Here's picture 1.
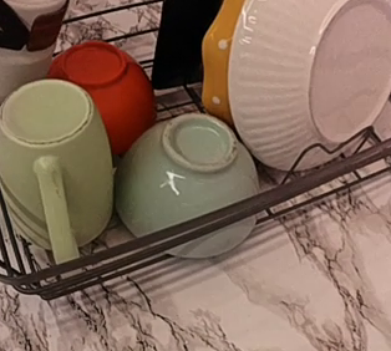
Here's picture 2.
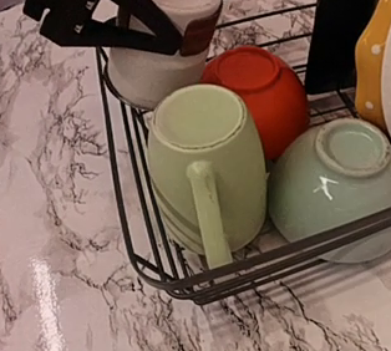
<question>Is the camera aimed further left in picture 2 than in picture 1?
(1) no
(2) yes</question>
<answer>2</answer>
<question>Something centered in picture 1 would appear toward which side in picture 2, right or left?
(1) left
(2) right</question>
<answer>2</answer>
